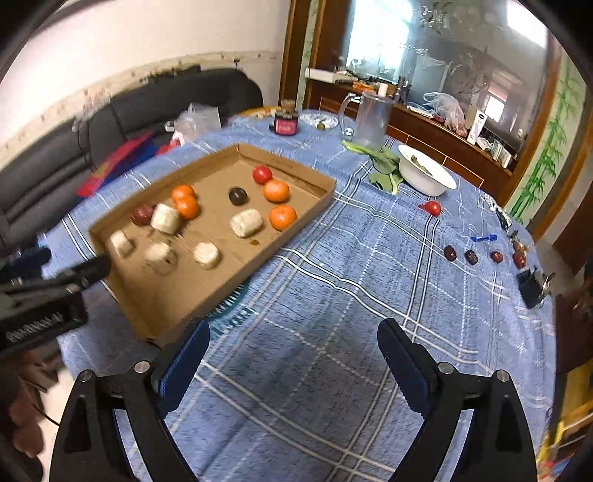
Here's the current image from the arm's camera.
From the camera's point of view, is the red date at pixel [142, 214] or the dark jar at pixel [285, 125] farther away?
dark jar
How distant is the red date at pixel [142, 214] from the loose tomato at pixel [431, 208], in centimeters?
46.5
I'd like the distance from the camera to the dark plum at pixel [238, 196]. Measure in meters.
0.296
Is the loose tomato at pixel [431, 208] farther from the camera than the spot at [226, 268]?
Yep
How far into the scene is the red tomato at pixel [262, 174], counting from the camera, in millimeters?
333
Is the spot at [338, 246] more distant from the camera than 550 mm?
Nope
